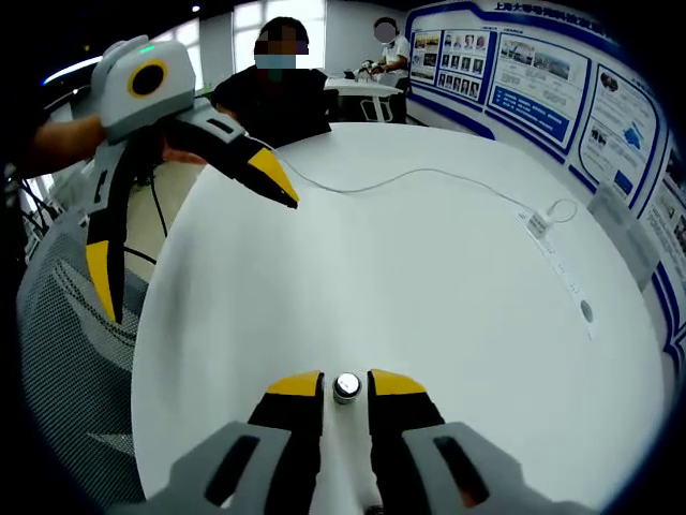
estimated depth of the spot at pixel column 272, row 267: 0.225 m
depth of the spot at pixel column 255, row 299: 0.200 m
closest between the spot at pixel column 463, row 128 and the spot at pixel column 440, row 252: The spot at pixel column 440, row 252
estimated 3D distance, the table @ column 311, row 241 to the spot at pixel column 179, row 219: 0.228 m
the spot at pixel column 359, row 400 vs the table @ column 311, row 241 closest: The spot at pixel column 359, row 400
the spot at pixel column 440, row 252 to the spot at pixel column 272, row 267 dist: 0.187 m
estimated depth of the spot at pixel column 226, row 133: 0.127 m
